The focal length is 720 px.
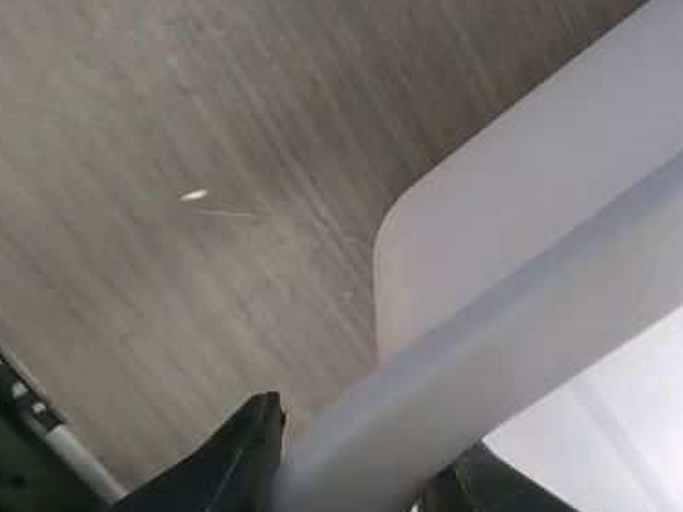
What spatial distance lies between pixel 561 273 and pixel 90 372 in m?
0.224

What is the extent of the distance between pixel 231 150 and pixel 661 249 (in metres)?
0.179

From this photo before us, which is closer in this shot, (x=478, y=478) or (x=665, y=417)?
(x=478, y=478)

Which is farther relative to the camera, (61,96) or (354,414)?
(61,96)

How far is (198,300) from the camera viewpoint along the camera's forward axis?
26.5 cm

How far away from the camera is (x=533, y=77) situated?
244 mm

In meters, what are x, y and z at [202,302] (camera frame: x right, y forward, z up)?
(-0.051, 0.266, -0.018)

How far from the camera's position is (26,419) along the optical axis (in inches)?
11.01

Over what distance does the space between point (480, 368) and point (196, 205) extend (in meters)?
0.176

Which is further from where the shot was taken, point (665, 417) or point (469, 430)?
point (665, 417)

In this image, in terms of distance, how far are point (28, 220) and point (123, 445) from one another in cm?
9.6

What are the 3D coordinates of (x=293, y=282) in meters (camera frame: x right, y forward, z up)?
(-0.017, 0.265, -0.010)

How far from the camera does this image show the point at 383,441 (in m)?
0.099

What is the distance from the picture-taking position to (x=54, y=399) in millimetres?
277

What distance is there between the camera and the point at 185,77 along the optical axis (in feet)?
0.786

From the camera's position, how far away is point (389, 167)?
25.2 centimetres

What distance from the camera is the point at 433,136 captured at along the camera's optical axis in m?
0.249

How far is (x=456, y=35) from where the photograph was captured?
0.238 meters

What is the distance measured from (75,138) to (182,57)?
4.5cm

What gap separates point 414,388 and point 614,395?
198mm

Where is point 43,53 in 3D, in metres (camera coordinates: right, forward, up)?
(-0.094, 0.235, 0.063)
